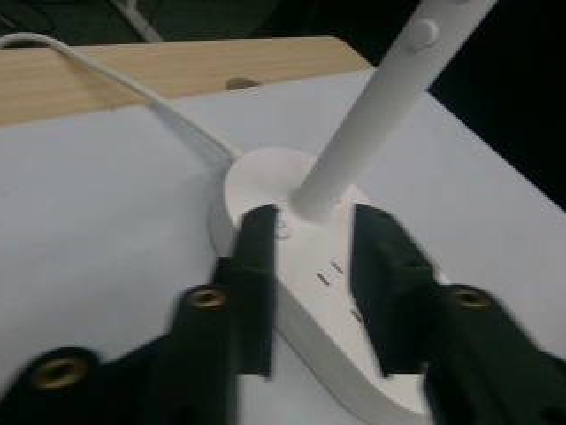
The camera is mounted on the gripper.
<question>If you measured from the camera, would point (190, 231) or point (213, 54) be closer?</question>
<answer>Point (190, 231).</answer>
<question>what is distance of point (144, 41) to the camera</question>
<answer>1529 millimeters.</answer>
<question>Between point (538, 339) and point (444, 48), what's closest to the camera?</question>
<answer>Point (444, 48).</answer>
<question>If I'm looking through this camera, how far away is point (522, 25)?</question>
<answer>549 millimeters.</answer>
